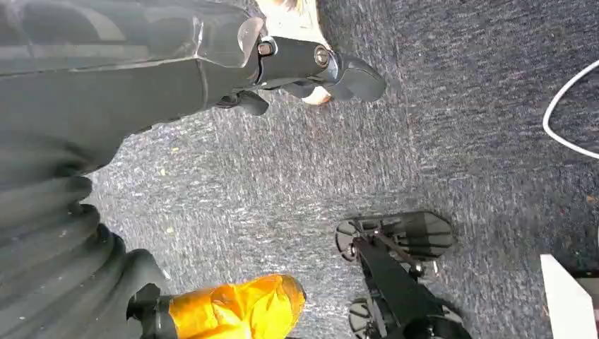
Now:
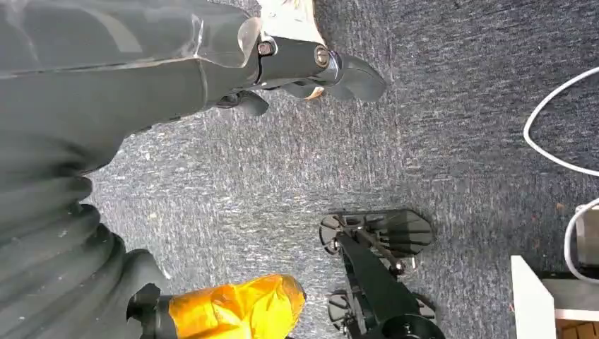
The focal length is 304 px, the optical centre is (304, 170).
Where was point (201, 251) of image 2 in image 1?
[218, 263]
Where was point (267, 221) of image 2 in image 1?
[282, 230]
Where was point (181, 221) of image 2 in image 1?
[198, 234]
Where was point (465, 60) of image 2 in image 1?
[475, 54]
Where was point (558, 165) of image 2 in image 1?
[584, 156]
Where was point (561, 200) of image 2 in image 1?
[590, 193]
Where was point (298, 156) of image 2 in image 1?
[310, 163]
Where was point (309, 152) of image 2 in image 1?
[321, 158]
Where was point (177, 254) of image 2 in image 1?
[195, 268]
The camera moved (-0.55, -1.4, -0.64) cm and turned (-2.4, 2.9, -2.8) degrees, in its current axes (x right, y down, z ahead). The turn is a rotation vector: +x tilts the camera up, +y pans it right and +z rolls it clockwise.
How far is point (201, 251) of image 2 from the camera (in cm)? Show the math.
Same point in image 1: (218, 263)
Lens distortion: small
Without the rotation = (218, 263) rotated by (2.4, -2.9, 2.8) degrees = (198, 246)
Parallax in y = 246 - 251 = -5 px, too small to triangulate
Depth ≈ 85.8 cm
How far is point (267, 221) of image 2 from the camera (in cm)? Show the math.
Same point in image 1: (282, 230)
Lens distortion: small
Without the rotation = (282, 230) rotated by (2.4, -2.9, 2.8) degrees = (264, 216)
Parallax in y = 216 - 221 = -5 px, too small to triangulate
Depth ≈ 75.8 cm
